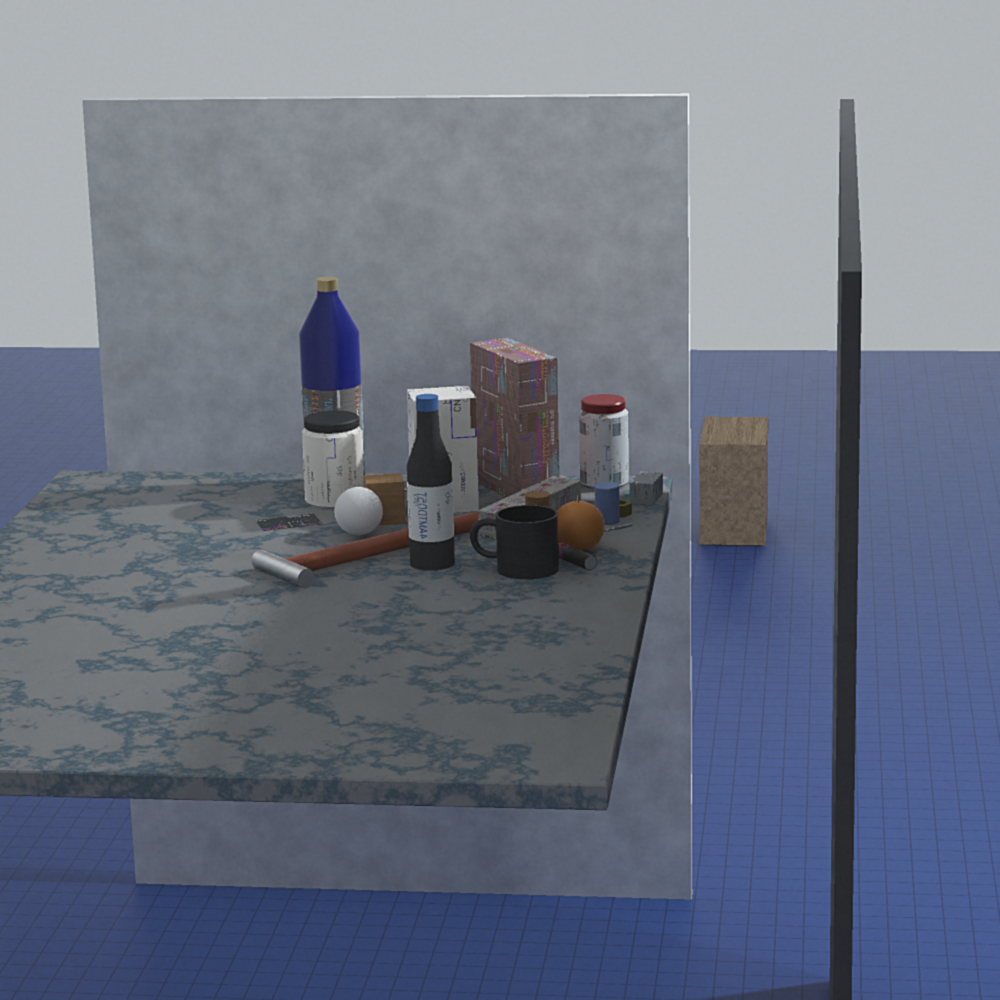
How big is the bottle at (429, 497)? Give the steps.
True span ~ 23.6 cm
Endpoints: (427, 394), (432, 570)
Span in the image = sqrt((432 - 427)**2 + (570 - 394)**2) = 176 px
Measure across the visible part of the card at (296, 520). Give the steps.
True span ~ 8.3 cm
Endpoints: (259, 525), (317, 518)
Span in the image = sqrt((317 - 259)**2 + (525 - 518)**2) = 58 px
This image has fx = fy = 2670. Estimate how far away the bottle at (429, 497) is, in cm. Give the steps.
Distance from the camera = focal length * true span / span in the image = 2670 * 23.6 / 176 = 358.0 cm
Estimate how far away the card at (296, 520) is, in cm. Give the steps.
Distance from the camera = focal length * true span / span in the image = 2670 * 8.3 / 58 = 382.1 cm
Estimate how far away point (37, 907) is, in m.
4.49
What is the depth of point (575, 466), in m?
4.27
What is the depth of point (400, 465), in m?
4.31
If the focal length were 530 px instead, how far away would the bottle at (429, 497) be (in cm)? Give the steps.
Distance from the camera = focal length * true span / span in the image = 530 * 23.6 / 176 = 71.1 cm
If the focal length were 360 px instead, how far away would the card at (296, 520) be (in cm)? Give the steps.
Distance from the camera = focal length * true span / span in the image = 360 * 8.3 / 58 = 51.5 cm
